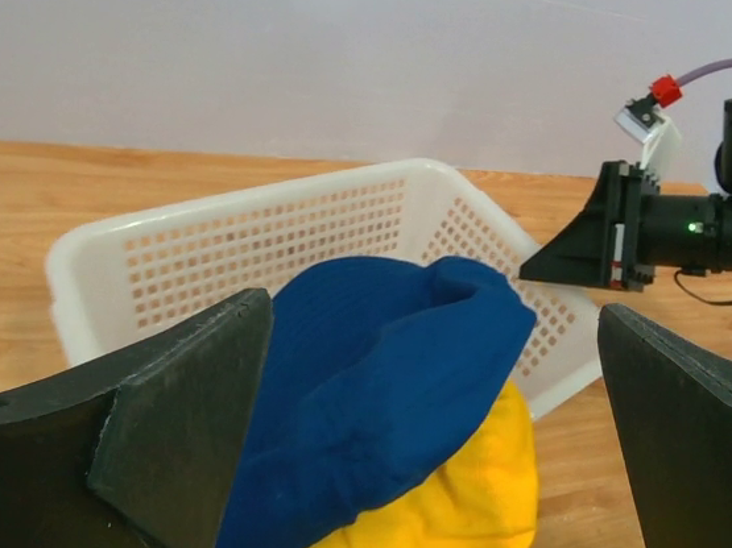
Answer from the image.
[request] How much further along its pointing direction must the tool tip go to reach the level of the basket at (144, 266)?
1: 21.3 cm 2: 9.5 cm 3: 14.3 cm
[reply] 3
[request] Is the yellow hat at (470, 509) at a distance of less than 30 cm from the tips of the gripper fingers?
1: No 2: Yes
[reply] 2
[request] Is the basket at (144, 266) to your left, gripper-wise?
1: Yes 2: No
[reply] 1
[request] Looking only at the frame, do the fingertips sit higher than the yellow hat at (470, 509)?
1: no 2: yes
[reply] 2
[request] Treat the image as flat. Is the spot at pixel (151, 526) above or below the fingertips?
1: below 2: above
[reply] 1
